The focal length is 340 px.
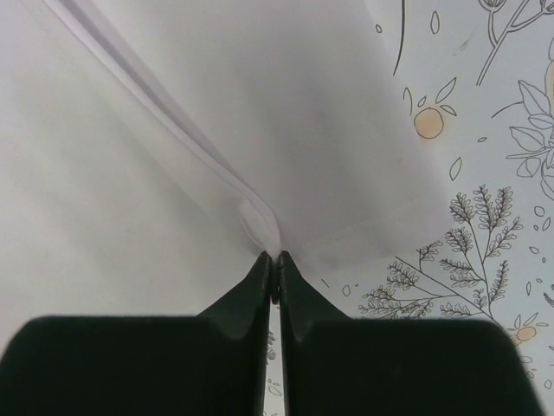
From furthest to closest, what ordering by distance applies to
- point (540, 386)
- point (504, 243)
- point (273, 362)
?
point (540, 386)
point (504, 243)
point (273, 362)

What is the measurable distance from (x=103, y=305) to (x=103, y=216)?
55 millimetres

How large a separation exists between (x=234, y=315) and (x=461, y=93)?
11.7cm

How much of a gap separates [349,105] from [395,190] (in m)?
0.043

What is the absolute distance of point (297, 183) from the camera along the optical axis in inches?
5.73

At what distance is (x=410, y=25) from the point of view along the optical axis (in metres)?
0.118

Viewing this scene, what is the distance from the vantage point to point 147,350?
32 mm

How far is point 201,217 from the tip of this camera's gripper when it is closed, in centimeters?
3.7

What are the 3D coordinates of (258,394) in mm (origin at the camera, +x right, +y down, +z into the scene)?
(-4, 35, 64)

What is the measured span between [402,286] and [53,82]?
6.95 inches

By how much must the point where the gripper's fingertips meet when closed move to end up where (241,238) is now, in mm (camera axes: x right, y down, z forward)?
(-15, -7, 9)

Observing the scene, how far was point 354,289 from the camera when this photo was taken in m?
0.172

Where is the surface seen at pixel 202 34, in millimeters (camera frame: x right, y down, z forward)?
(-26, -63, 119)

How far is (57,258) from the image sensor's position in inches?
6.44

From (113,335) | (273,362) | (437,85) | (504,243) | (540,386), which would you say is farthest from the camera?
(540,386)

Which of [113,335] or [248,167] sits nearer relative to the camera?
[113,335]

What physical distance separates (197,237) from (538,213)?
0.511 ft

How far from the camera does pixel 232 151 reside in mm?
139

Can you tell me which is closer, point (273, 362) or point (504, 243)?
point (273, 362)

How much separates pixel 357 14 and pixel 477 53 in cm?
4.7

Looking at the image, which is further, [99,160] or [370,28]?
[99,160]

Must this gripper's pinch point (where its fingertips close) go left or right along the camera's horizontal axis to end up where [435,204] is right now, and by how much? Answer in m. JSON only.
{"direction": "right", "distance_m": 0.072}

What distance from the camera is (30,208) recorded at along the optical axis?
151mm

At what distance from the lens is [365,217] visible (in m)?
0.153

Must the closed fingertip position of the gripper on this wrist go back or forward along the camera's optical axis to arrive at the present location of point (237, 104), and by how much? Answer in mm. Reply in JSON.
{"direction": "back", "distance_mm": 19}

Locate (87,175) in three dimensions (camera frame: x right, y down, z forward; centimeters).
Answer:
(-8.1, -1.5, 14.4)

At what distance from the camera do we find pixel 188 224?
0.155 meters
